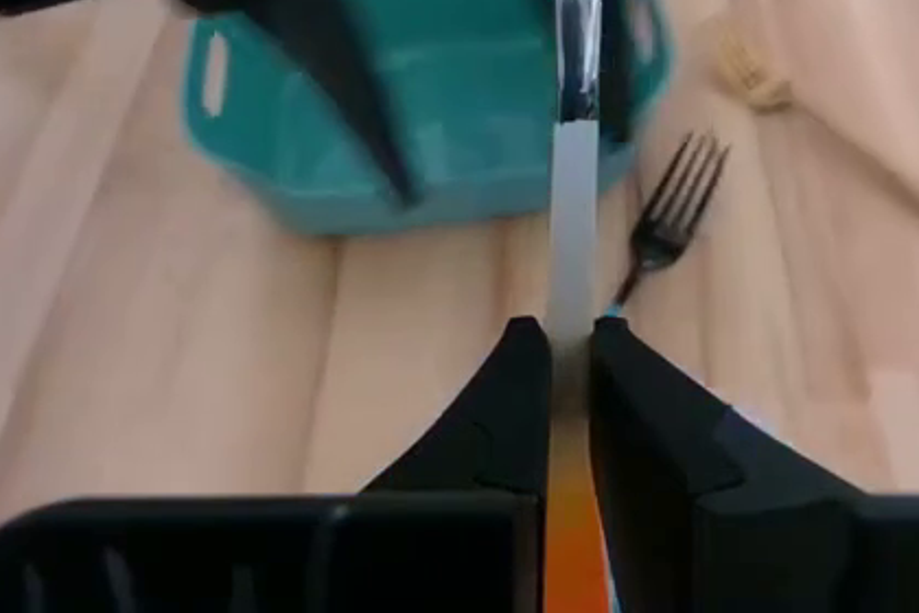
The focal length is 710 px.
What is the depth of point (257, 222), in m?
0.35
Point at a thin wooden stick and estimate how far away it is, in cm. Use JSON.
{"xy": [917, 204], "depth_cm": 33.9}
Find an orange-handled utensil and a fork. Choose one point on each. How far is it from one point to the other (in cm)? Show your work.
Orange-handled utensil: at (574, 176), depth ≈ 9.9 cm
Fork: at (664, 211), depth ≈ 34.0 cm
Difference across the image ≈ 6.5 cm
Depth difference = 34.0 - 9.9 = 24.1 cm
Total distance = sqrt(difference across the image^2 + depth difference^2) = sqrt(6.5^2 + 24.1^2) = 25.0 cm
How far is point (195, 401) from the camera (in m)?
0.30
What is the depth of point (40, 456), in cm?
29.3
